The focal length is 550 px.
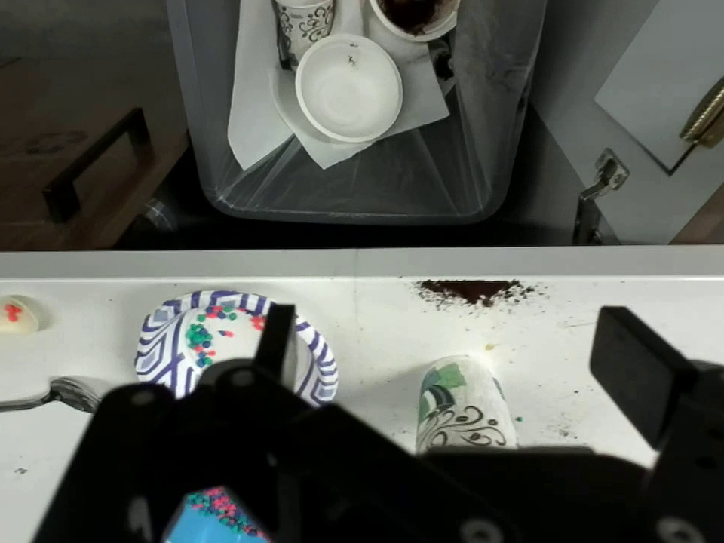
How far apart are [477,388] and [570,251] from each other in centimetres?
11.9

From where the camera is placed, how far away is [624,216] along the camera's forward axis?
483 millimetres

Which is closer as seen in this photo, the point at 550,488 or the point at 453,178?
the point at 550,488

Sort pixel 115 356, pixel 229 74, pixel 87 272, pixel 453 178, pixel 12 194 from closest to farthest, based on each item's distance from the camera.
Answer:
pixel 87 272
pixel 115 356
pixel 12 194
pixel 229 74
pixel 453 178

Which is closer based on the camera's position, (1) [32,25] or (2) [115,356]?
(2) [115,356]

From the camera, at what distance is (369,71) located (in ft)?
2.630

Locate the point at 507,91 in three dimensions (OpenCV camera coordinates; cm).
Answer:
(16.3, -20.2, 63.0)

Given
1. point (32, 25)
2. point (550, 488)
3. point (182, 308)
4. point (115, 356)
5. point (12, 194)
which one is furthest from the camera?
point (32, 25)

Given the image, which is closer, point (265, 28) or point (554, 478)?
point (554, 478)

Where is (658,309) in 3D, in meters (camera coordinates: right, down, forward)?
(0.207, 0.027, 0.396)

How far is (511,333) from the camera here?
41.6 centimetres

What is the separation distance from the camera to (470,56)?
0.661m

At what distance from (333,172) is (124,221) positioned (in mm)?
332

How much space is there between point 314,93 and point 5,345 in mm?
514

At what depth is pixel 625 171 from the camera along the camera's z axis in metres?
0.493

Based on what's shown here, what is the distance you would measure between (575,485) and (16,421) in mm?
556

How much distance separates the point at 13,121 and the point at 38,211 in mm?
322

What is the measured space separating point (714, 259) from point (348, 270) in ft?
0.824

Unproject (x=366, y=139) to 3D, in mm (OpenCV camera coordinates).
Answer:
(6, -189, 789)

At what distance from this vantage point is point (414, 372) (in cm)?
44.4

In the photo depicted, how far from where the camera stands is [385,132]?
795 millimetres

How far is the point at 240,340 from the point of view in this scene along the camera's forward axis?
0.428 m

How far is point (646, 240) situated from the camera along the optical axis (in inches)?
17.59
